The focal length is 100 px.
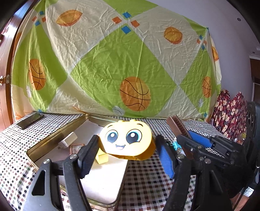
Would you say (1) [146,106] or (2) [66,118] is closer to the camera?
(2) [66,118]

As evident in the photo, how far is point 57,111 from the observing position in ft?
1.316

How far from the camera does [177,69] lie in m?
0.455

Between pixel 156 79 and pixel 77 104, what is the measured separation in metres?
0.397

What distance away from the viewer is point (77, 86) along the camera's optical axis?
0.402 meters

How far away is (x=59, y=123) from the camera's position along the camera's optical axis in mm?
336

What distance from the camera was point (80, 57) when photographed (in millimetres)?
346

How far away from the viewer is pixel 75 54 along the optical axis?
333 millimetres

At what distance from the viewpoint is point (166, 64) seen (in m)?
0.435

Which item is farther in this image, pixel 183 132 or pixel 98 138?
pixel 183 132

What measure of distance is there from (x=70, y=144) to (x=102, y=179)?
0.400ft

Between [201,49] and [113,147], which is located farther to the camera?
[201,49]

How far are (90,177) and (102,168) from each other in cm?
3.8

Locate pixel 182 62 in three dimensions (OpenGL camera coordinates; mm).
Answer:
(313, 272, -450)

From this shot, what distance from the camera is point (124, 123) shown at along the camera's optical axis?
113 mm

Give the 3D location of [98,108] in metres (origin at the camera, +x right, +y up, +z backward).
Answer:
(-0.142, 0.011, -0.468)

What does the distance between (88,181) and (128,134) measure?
14.0 centimetres

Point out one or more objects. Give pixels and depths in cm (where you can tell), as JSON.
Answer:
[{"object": "phone", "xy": [30, 120]}, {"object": "white charger", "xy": [68, 139], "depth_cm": 21.3}, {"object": "gold tin tray", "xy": [53, 139], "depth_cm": 19.9}]
